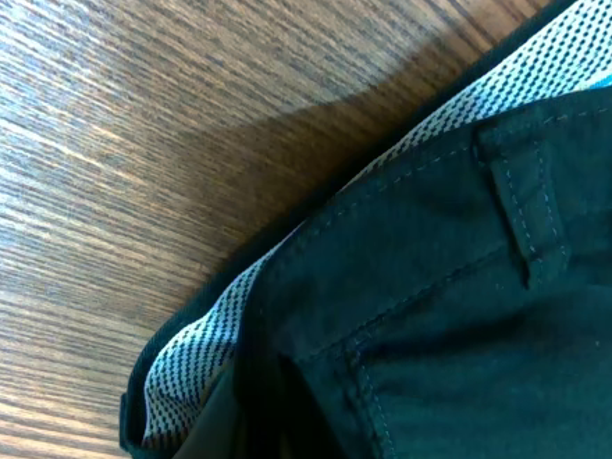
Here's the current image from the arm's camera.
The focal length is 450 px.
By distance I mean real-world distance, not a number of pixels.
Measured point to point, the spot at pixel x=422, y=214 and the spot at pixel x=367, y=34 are 4 cm apart.
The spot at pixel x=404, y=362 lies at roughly 12 cm from the camera.
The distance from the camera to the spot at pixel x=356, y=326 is 11 cm.
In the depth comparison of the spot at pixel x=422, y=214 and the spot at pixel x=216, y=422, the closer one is the spot at pixel x=216, y=422.
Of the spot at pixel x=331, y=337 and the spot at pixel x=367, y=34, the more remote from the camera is the spot at pixel x=331, y=337.
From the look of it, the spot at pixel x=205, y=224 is 9 cm from the camera.
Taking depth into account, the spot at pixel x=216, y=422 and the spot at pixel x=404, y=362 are 6 cm apart.
